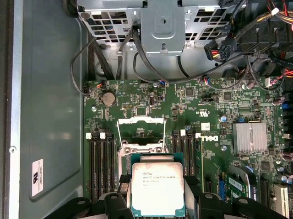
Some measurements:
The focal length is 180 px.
Report the depth value at the cpu cover near (140, 118).
Options: 0.148m | 0.512m | 0.275m

0.275m

Report the depth value at the green board near (206, 104).
Options: 0.144m | 0.075m | 0.275m

0.275m

Report the depth value at point (206, 206).
Options: 0.045m | 0.093m

0.093m

Report the depth value at point (171, 196).
Options: 0.076m | 0.143m

0.143m

Report the depth value at point (87, 180).
Options: 0.271m | 0.570m | 2.524m | 1.199m

0.271m

